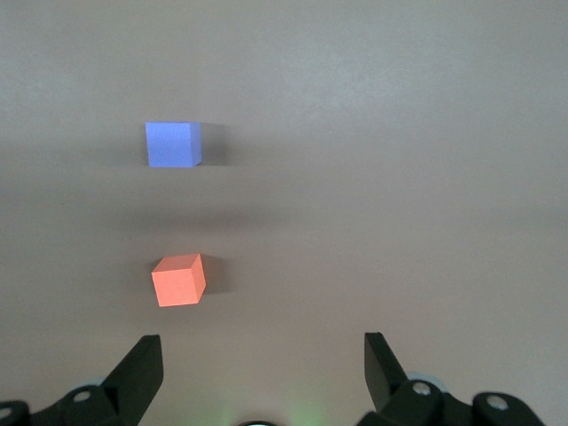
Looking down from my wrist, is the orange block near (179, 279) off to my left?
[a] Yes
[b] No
a
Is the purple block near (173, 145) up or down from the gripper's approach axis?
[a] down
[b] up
b
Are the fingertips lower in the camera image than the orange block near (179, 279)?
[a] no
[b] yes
b
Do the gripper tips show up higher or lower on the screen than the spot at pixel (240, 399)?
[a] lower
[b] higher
b
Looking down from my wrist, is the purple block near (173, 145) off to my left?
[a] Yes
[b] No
a
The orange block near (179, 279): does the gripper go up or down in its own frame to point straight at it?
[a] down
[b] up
a
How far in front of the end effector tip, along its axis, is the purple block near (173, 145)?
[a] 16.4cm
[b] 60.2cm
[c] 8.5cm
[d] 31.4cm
d
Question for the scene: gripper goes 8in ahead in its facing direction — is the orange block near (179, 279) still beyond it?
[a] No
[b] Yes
b
